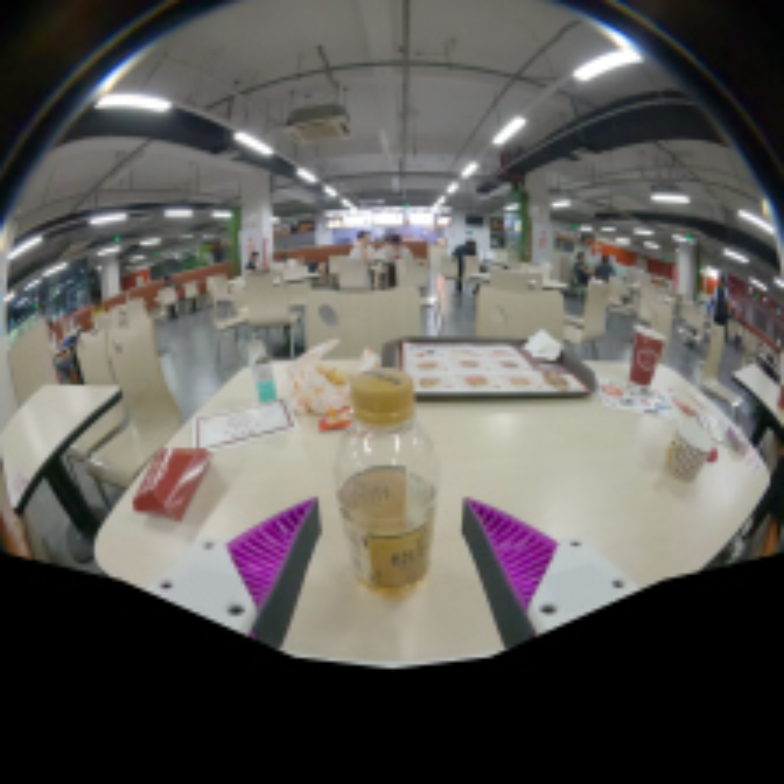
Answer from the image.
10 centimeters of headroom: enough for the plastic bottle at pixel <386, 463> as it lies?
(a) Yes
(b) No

b

